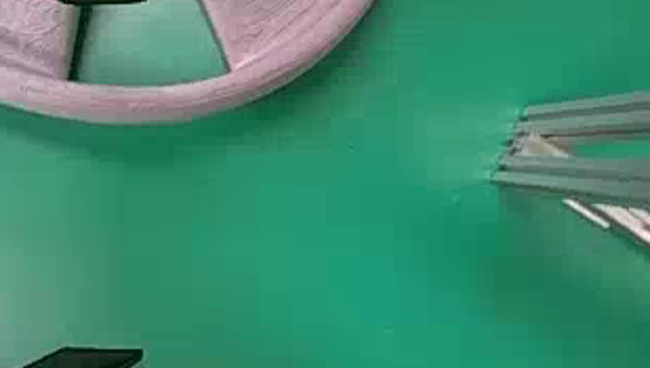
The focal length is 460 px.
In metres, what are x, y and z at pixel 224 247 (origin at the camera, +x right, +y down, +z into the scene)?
(-0.057, 0.036, 0.270)

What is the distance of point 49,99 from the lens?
0.20m

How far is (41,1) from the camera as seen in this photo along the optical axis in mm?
220

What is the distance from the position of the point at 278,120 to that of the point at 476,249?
16.5 centimetres

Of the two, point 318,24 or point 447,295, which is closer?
point 318,24

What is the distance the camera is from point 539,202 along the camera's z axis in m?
0.33

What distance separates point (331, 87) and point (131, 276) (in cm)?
15.7

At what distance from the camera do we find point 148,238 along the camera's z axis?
0.849ft

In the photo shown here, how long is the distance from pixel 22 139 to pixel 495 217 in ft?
0.95

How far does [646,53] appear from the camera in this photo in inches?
13.82

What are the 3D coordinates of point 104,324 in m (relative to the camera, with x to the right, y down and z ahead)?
(-0.117, 0.075, 0.255)

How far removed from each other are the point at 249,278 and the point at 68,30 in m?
0.16

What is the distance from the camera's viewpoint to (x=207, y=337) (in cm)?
27.0

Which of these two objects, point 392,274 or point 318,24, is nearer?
point 318,24

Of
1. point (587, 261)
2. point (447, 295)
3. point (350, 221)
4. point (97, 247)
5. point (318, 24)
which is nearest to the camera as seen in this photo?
point (318, 24)

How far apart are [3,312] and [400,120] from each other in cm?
24.1

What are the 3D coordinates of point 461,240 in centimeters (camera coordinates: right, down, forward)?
(9.7, 4.0, 31.4)

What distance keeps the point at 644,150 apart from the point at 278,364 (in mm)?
337

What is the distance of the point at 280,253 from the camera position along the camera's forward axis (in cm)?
27.9

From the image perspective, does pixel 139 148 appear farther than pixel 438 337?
No

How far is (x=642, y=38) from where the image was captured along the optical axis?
0.35 m

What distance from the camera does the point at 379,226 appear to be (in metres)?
0.30

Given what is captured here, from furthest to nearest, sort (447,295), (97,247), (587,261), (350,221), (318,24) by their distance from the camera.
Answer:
(587,261) → (447,295) → (350,221) → (97,247) → (318,24)
